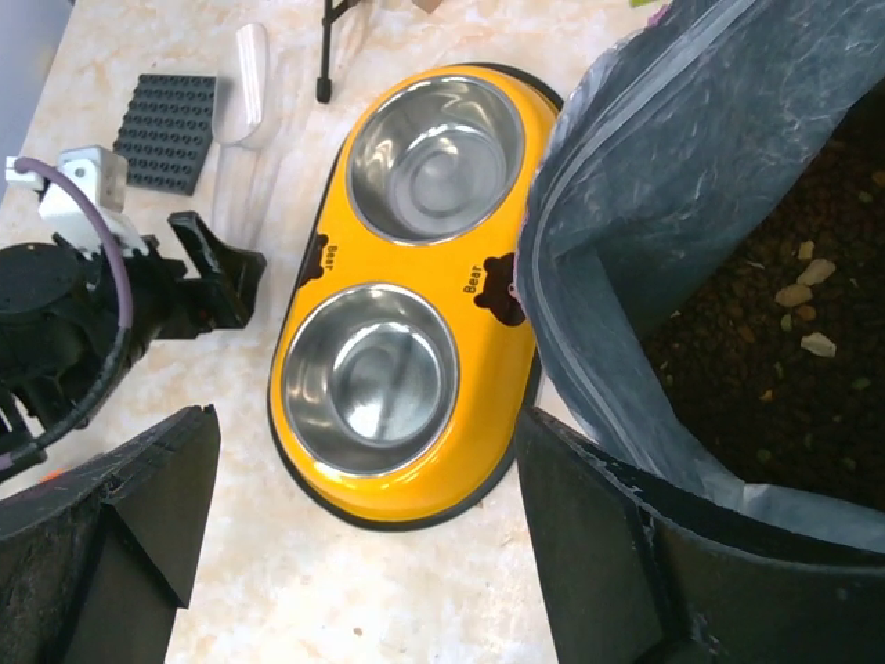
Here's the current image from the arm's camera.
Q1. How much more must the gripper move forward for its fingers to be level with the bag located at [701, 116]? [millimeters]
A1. 58 millimeters

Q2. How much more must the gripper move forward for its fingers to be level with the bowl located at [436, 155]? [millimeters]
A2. 347 millimeters

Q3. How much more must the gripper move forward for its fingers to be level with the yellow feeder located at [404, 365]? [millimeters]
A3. 198 millimeters

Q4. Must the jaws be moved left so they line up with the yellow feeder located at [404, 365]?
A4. Nope

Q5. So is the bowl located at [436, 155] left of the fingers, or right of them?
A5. Right

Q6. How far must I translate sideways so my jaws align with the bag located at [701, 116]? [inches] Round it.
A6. 3 inches to the right

